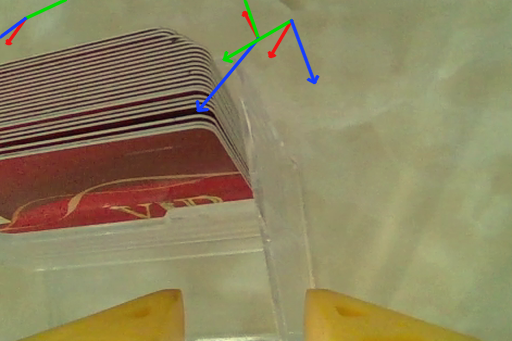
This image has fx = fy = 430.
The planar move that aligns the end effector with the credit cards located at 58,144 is 1.5 in left and 1.4 in up.
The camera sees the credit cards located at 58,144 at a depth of 3.4 in.
